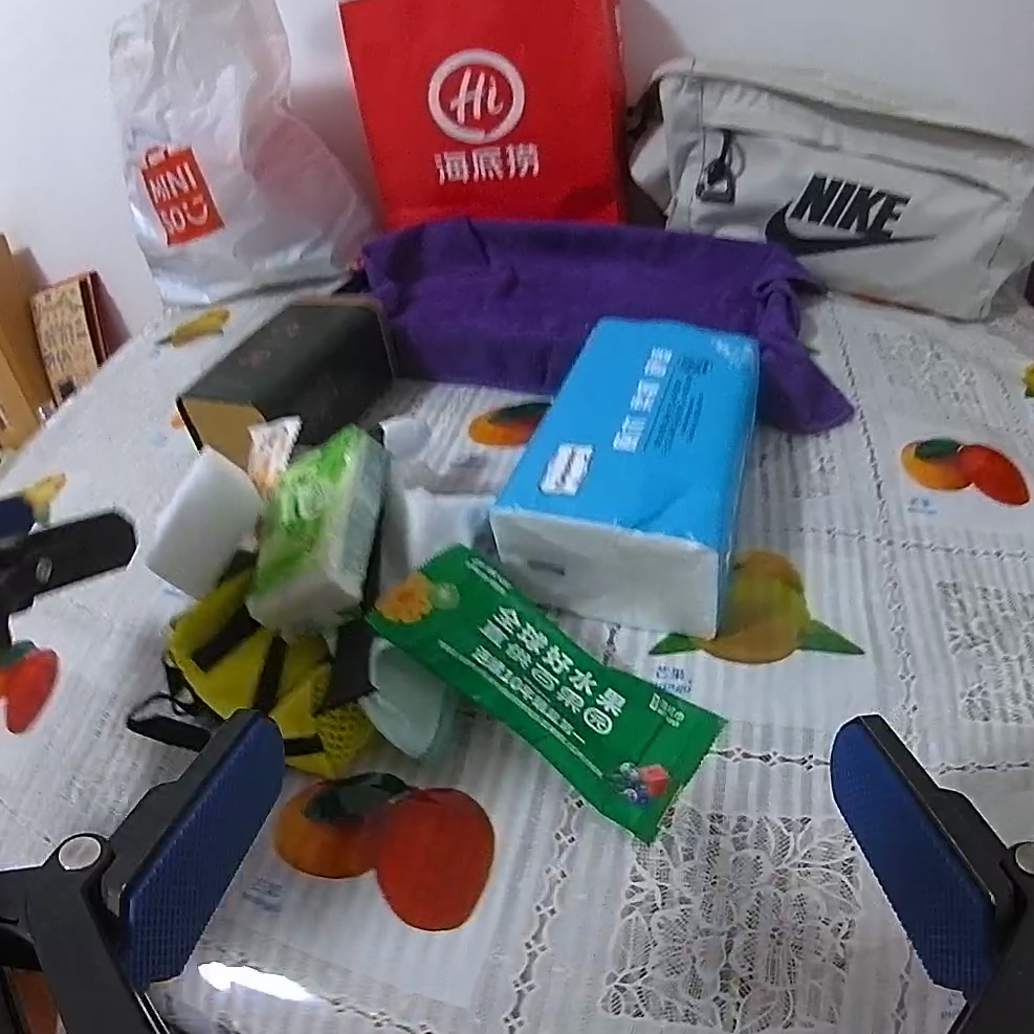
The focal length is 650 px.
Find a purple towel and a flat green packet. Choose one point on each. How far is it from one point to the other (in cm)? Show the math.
Purple towel: pixel (588, 302), depth ~ 46.9 cm
Flat green packet: pixel (546, 689), depth ~ 22.2 cm
Offset in the image plane ~ 23.2 cm
Depth offset = 46.9 - 22.2 = 24.7 cm
Distance = sqrt(offset in the image plane**2 + depth offset**2) = sqrt(23.2**2 + 24.7**2) = 33.9 cm
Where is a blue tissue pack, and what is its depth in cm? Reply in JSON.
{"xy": [630, 469], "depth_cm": 24.4}
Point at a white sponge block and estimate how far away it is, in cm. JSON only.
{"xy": [205, 511], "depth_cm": 23.1}
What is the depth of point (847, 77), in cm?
41.7
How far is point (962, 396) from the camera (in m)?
0.368
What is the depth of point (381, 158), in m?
0.516
